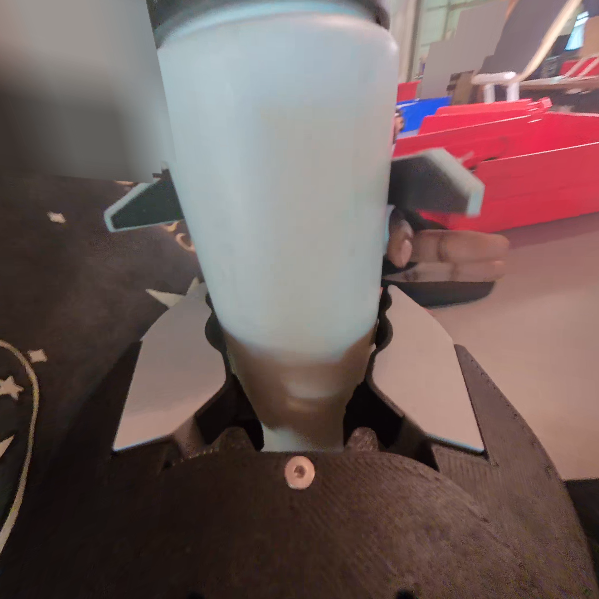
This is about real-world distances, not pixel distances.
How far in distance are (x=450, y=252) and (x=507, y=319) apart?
191mm

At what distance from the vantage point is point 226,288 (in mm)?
84

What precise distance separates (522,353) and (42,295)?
13.05 inches

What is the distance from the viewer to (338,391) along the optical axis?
0.10m

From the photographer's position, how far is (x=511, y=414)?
0.214ft

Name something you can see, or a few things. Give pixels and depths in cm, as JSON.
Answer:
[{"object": "desk", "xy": [518, 356], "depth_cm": 21.1}, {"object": "dark shirt", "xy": [81, 291], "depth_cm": 13.9}]

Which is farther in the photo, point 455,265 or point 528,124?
point 528,124

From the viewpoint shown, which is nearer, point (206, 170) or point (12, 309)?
point (206, 170)

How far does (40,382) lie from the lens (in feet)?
0.36

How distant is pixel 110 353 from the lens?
0.440 feet

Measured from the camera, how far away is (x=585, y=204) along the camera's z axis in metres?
0.35

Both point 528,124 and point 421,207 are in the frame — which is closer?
point 421,207

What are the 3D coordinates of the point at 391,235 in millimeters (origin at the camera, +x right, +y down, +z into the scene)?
(43, -30, 116)

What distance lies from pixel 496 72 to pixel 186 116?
1.35 metres

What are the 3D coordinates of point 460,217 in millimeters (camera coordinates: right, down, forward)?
(210, -107, 328)

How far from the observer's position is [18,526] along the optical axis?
3.38 inches

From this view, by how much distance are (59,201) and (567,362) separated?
379 millimetres

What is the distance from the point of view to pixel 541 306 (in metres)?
0.25
